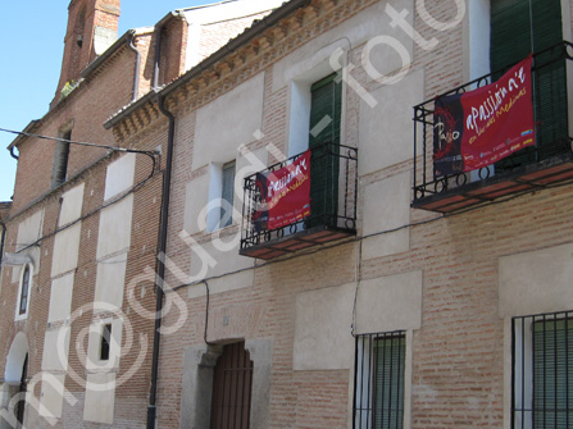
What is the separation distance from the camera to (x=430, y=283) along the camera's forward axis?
7722 millimetres

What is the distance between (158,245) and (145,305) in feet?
3.31

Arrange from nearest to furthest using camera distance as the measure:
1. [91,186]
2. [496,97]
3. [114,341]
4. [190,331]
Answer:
[496,97] < [190,331] < [114,341] < [91,186]

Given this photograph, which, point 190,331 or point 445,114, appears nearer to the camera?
point 445,114

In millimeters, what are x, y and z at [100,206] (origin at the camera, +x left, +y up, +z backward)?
(3631, 151, -15441)

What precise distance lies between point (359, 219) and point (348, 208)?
250 mm

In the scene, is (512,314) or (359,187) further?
(359,187)

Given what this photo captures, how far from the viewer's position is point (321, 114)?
10176mm

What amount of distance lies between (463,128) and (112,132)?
9.85 m

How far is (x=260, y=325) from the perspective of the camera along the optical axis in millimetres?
10028

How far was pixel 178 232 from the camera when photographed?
12366 millimetres

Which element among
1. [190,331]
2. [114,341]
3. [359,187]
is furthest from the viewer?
[114,341]

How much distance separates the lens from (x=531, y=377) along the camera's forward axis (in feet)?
22.1

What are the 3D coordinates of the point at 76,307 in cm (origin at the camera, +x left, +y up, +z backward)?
(414, -184, -1553)

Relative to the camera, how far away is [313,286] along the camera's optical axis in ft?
30.4

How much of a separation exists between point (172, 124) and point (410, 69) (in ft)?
18.5

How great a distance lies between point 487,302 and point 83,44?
49.9ft

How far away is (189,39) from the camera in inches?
571

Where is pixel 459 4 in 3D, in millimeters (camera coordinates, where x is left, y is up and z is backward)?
(-1741, 2119, -8134)

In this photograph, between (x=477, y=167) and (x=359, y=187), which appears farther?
(x=359, y=187)

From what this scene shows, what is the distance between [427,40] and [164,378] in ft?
21.3

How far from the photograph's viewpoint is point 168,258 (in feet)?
41.1

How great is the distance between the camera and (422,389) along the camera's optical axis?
296 inches
